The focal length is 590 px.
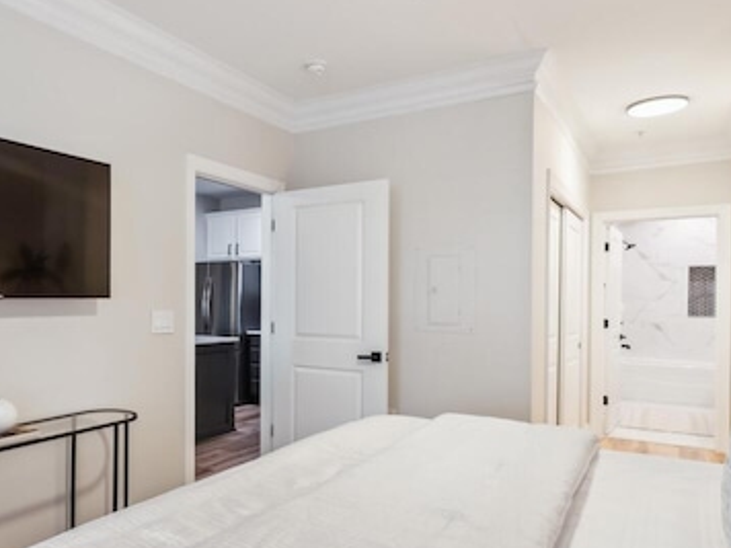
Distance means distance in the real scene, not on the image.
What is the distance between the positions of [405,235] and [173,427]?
1.86 metres

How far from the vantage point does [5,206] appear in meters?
2.12

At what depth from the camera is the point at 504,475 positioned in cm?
178

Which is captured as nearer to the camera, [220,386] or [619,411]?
[220,386]

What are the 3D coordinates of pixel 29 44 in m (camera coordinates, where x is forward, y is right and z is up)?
(2.32, -1.42, 0.97)

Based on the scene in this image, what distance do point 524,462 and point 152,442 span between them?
6.25 feet

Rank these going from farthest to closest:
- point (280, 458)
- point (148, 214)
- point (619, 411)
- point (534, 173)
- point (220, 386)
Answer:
point (619, 411), point (220, 386), point (534, 173), point (148, 214), point (280, 458)

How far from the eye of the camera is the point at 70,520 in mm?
2416

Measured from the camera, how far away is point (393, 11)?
2.88 meters

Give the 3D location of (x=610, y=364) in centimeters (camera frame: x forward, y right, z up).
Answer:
(595, 221, -85)

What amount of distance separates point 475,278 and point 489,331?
32 cm

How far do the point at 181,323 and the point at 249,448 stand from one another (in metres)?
1.95

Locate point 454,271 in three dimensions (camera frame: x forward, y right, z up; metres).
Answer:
(3.72, 0.51, 0.01)

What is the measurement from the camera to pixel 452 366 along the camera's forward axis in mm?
3685

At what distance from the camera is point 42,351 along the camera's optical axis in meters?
2.31

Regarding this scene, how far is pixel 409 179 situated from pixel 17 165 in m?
2.36

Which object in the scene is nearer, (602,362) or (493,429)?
(493,429)

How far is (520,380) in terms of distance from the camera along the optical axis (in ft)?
11.5

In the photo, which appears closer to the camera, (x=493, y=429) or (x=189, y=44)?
(x=493, y=429)

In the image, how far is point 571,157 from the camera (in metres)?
4.77

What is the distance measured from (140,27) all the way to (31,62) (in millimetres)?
635

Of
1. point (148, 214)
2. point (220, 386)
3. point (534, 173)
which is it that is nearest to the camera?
point (148, 214)

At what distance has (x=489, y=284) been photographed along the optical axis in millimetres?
3628
